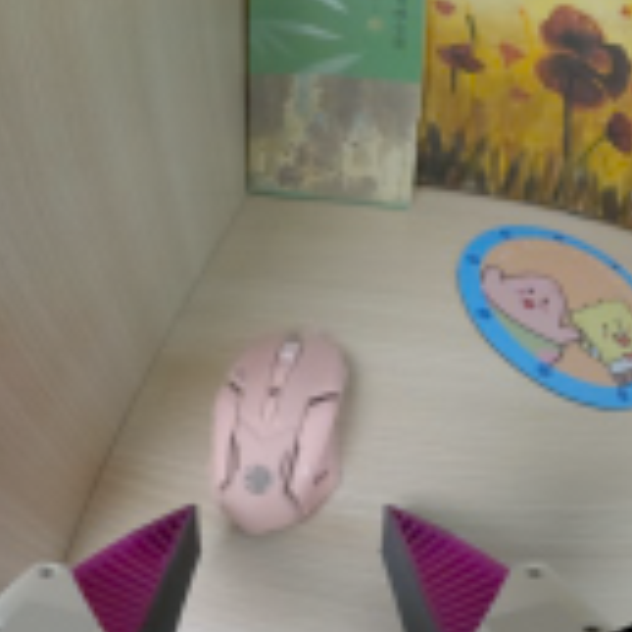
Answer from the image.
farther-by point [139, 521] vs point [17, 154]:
62 mm
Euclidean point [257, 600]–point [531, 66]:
499 mm
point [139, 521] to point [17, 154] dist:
191 mm
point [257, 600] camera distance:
169 mm
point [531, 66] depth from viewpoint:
342 mm
